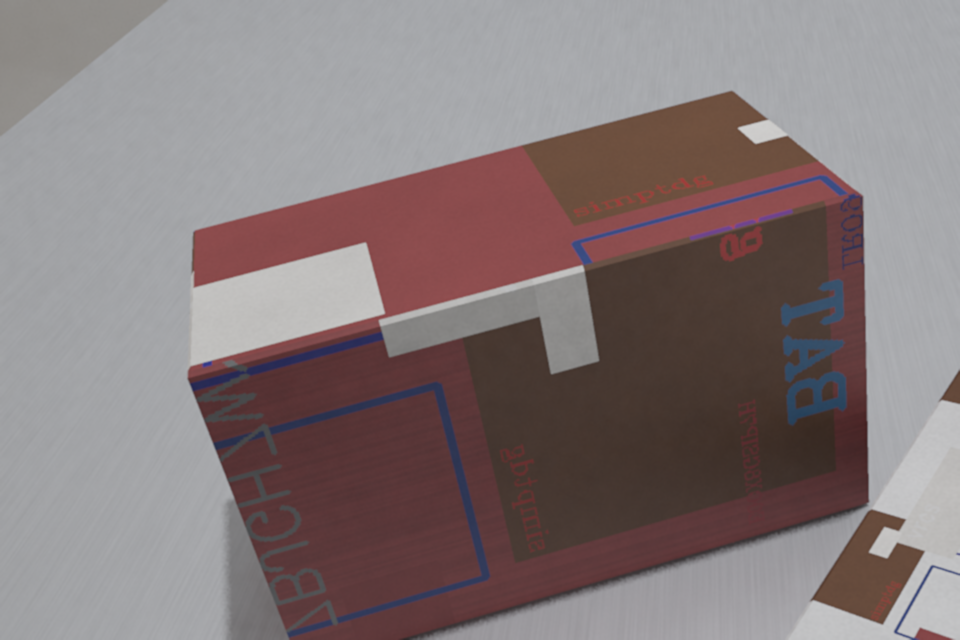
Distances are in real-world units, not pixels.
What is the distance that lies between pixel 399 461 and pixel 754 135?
9.9cm

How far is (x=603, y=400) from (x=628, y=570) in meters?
0.044

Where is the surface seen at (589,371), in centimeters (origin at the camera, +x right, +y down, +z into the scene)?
(2.1, 1.0, 21.7)

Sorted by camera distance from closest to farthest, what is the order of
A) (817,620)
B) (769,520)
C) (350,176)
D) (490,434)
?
(817,620) → (490,434) → (769,520) → (350,176)

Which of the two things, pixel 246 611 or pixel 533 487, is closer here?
pixel 533 487

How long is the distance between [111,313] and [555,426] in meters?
0.223

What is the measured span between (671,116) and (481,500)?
0.095 meters

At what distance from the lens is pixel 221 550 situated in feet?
0.907

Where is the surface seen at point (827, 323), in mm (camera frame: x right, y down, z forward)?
(67, 1, 222)

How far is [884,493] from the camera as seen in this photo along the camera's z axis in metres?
0.218

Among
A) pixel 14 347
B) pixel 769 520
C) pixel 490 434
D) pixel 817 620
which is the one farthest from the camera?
pixel 14 347

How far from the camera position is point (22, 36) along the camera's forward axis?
163.98 inches

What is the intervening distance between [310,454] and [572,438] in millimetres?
50

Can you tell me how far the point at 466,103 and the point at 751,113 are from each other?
0.865 feet

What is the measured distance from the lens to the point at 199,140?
1.718 ft

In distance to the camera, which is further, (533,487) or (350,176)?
(350,176)

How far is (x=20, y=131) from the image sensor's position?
58.5cm

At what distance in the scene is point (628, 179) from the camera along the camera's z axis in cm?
23.2

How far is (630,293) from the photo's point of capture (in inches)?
8.28

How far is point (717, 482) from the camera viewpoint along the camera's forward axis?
23.6cm

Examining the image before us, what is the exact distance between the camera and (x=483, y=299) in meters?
0.205

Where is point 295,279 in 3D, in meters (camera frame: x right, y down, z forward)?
(-0.036, -0.008, 0.223)

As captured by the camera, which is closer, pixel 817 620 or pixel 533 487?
pixel 817 620
